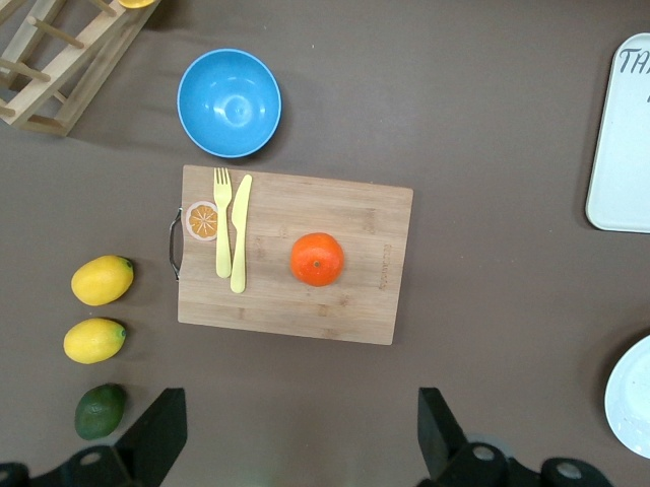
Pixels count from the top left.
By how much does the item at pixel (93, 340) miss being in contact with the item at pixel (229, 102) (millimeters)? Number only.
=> 290
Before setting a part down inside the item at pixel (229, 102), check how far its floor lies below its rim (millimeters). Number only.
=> 40
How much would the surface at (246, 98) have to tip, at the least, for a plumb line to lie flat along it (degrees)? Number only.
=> 78
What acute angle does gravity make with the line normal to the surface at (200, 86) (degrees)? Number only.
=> 52
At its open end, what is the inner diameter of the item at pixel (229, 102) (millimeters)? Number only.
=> 124
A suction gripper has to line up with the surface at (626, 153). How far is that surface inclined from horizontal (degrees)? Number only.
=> 1
